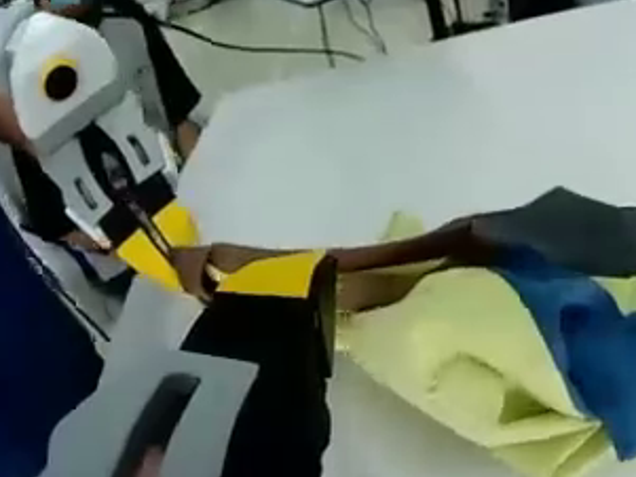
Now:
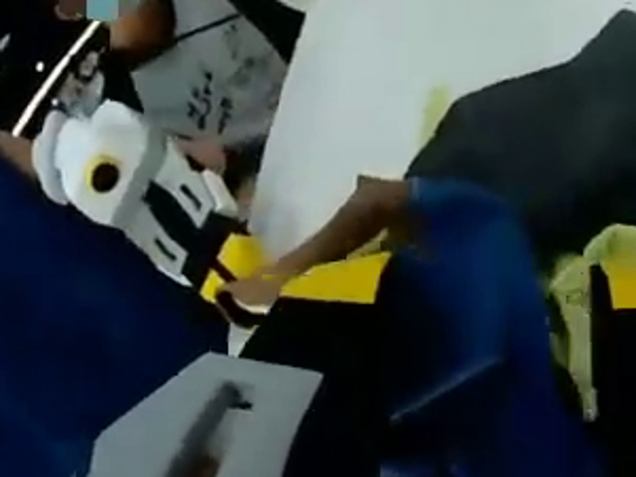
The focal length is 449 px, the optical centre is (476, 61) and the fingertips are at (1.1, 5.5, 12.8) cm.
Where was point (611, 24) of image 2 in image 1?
[550, 194]
